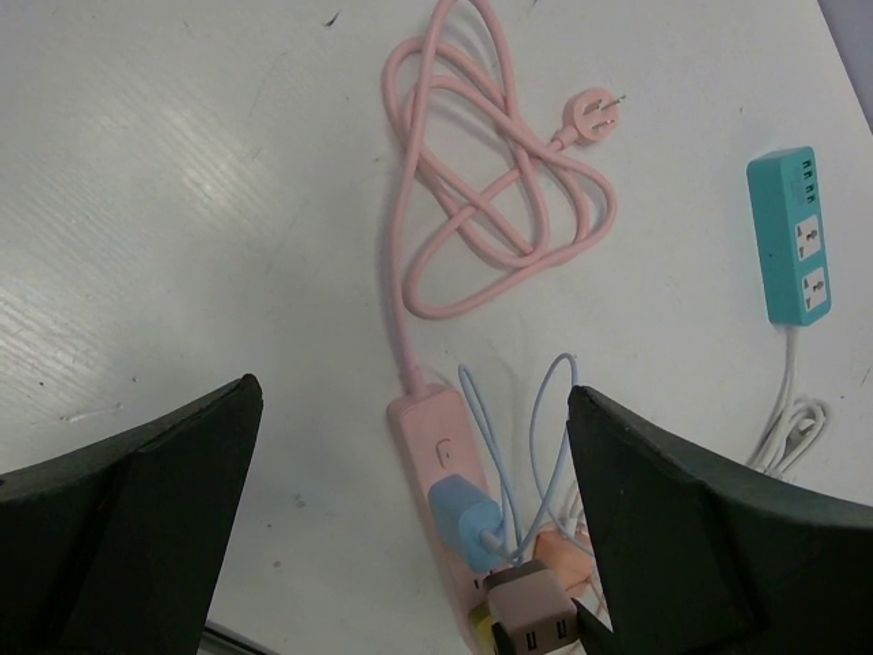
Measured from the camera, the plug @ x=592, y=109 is 36.4 cm away.
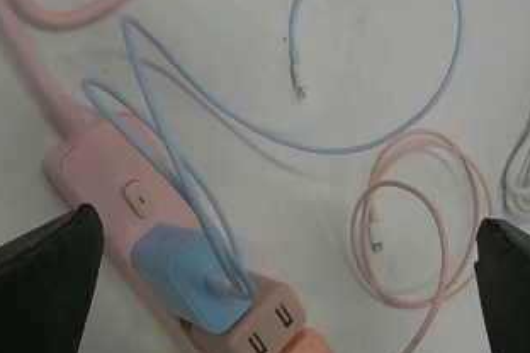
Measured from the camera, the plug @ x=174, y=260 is 27.8 cm away.
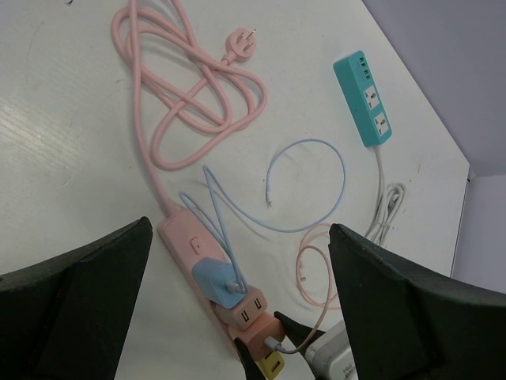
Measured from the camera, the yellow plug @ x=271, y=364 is 31.7 cm away.
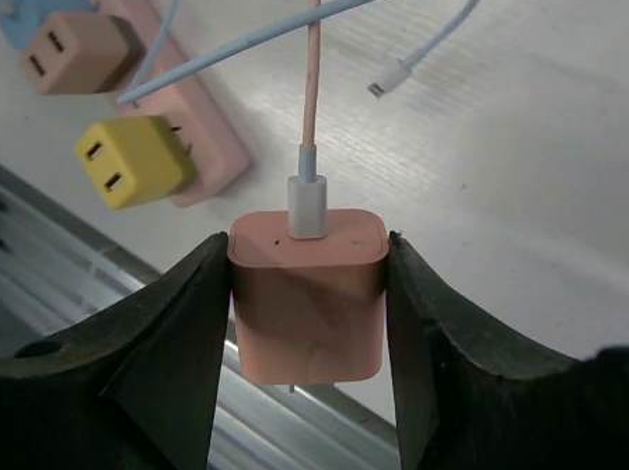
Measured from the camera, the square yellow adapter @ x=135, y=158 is 26.3 cm away.
